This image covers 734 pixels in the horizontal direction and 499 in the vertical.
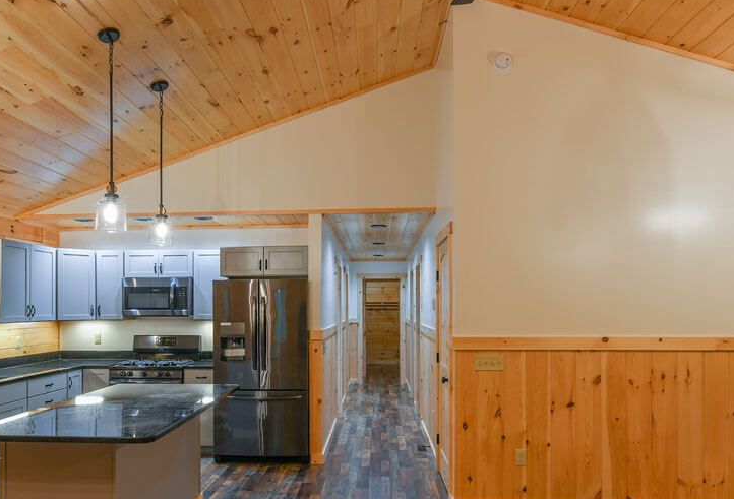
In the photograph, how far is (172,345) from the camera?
5605 millimetres

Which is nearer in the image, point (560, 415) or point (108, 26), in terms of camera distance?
point (108, 26)

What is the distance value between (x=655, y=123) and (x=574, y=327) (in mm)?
1504

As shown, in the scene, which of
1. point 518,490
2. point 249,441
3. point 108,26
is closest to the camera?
point 108,26

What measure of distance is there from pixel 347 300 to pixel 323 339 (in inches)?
142

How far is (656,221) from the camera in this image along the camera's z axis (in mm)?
3971

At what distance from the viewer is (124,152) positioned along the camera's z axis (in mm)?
4453

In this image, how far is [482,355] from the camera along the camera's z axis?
151 inches

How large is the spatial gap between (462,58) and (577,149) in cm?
103

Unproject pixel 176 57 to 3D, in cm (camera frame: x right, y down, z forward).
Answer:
(-118, -116, 332)

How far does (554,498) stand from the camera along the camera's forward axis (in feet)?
12.3

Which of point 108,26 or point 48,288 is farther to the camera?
point 48,288

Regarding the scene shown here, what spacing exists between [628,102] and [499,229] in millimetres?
1230

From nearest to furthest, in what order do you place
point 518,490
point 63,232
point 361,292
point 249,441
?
point 518,490
point 249,441
point 63,232
point 361,292

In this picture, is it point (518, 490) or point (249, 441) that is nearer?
point (518, 490)

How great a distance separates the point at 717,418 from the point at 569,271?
4.58ft

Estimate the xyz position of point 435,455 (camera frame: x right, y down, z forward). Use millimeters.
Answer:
(610, 1912, 4886)

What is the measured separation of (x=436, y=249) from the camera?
508cm

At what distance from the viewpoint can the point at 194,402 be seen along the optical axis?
2861mm

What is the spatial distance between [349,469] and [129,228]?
340 centimetres

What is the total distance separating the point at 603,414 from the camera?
3.82 m

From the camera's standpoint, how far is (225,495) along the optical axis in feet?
12.8

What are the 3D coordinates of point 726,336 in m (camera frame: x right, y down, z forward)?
(2.40, 0.62, 3.91)
